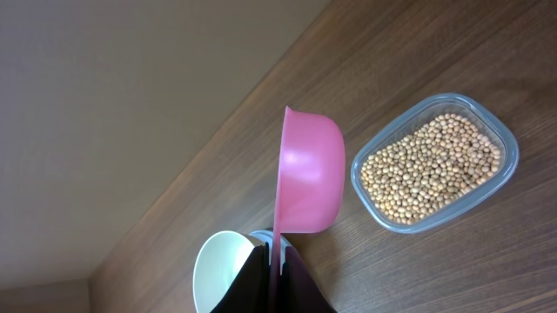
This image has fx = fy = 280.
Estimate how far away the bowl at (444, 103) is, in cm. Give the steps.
Real span ≈ 12.3 cm
Edges: (400, 115), (466, 211)
Span in pixels = √((466 − 400)² + (211 − 115)²) = 116 px
Depth = focal length × real span ÷ span in pixels = 280 × 12.3 ÷ 116 = 29.7 cm
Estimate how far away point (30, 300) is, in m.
0.853
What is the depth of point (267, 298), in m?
0.073
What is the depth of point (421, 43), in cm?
40.1
